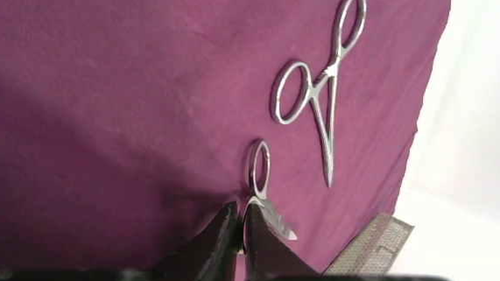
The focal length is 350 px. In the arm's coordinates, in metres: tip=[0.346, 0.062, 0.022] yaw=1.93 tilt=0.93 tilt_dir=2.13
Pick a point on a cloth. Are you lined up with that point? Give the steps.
Cloth: at (130, 69)
Going straight down, the gripper lands at: (229, 200)
Gap right in the image ≈ -0.033 m
Gap up in the image ≈ 0.075 m
Image right, in the arm's axes = (cos(yaw), sin(yaw)) = (cos(1.93), sin(1.93)) = (-0.352, 0.936)
Image up, in the arm's axes = (-sin(yaw), cos(yaw)) = (-0.936, -0.352)
Move = gap right × image right + gap up × image up = -0.033 × (-0.352, 0.936) + 0.075 × (-0.936, -0.352) = (-0.059, -0.057) m
Goal = tip + move = (0.346, 0.062) + (-0.059, -0.057) = (0.287, 0.005) m
Length of the move = √((-0.059)² + (-0.057)²) = 0.082 m
Lined up (within 0.02 m)? 0.082 ≥ 0.02, so no
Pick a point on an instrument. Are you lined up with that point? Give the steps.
Instrument: at (311, 87)
Going straight down, the gripper lands at: (229, 200)
Gap right in the image ≈ 0.058 m
Gap up in the image ≈ 0.032 m
Image right, in the arm's axes = (cos(yaw), sin(yaw)) = (cos(1.93), sin(1.93)) = (-0.352, 0.936)
Image up, in the arm's axes = (-sin(yaw), cos(yaw)) = (-0.936, -0.352)
Move = gap right × image right + gap up × image up = 0.058 × (-0.352, 0.936) + 0.032 × (-0.936, -0.352) = (-0.050, 0.043) m
Goal = tip + move = (0.346, 0.062) + (-0.050, 0.043) = (0.296, 0.105) m
Length of the move = √((-0.050)² + 0.043²) = 0.066 m
Lined up (within 0.02 m)? 0.066 ≥ 0.02, so no
